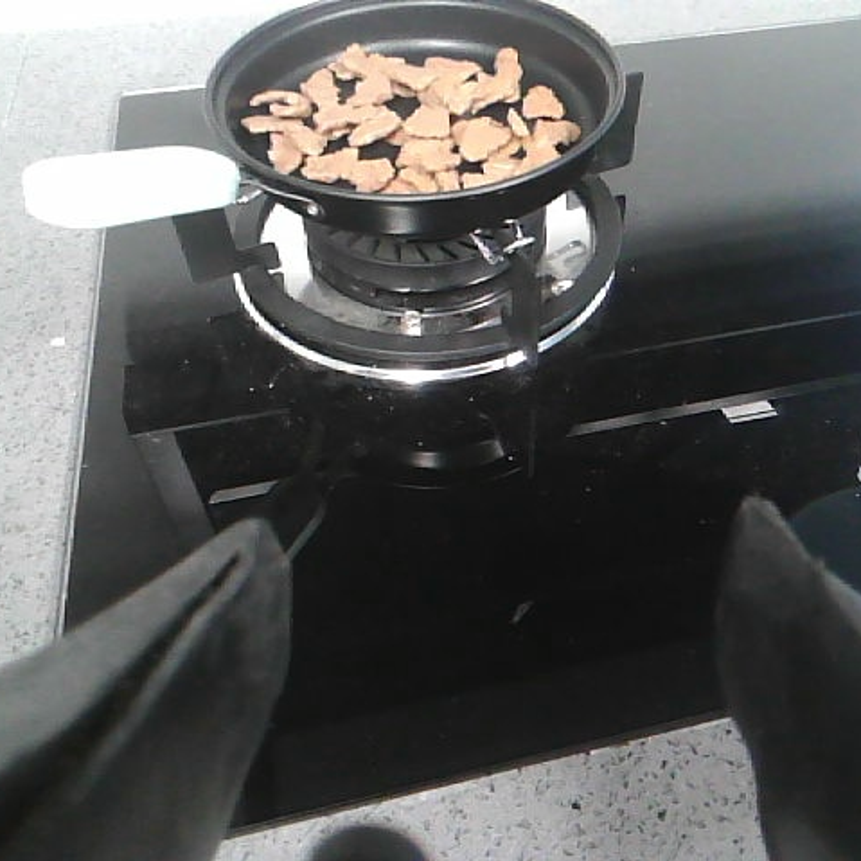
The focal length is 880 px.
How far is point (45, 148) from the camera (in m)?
0.480
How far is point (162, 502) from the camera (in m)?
0.321
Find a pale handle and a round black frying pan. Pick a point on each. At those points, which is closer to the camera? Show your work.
Pale handle: pixel (97, 189), depth ≈ 25.4 cm
Round black frying pan: pixel (565, 54), depth ≈ 39.1 cm
Compare the depths: 25.4 < 39.1
Closer: pale handle
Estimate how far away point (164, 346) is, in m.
0.375
